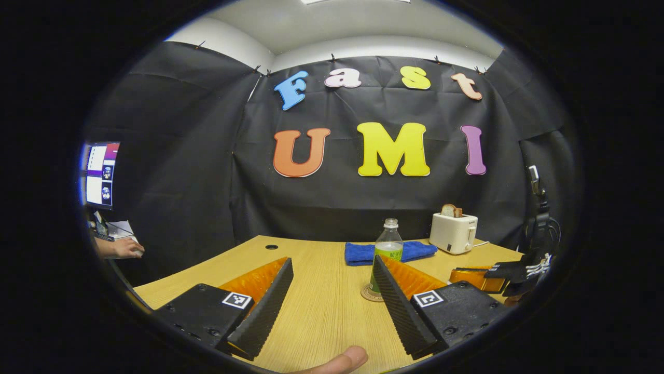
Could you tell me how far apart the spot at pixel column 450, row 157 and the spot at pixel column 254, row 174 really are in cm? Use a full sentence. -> The distance from the spot at pixel column 450, row 157 to the spot at pixel column 254, row 174 is 97.2 cm.
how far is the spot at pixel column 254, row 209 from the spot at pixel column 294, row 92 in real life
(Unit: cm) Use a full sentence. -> In the real scene, the spot at pixel column 294, row 92 and the spot at pixel column 254, row 209 are separated by 81.7 cm, point to point.
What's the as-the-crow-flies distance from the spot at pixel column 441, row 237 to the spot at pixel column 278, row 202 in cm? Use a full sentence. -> The distance from the spot at pixel column 441, row 237 to the spot at pixel column 278, row 202 is 73.2 cm.
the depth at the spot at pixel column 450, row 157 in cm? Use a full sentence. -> The photo places the spot at pixel column 450, row 157 at a depth of 63.4 cm.
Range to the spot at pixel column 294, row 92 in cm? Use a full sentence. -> In camera coordinates, the spot at pixel column 294, row 92 has a depth of 83.6 cm.
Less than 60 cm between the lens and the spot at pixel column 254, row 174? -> No.
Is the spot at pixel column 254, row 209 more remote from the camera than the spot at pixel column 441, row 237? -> Yes.
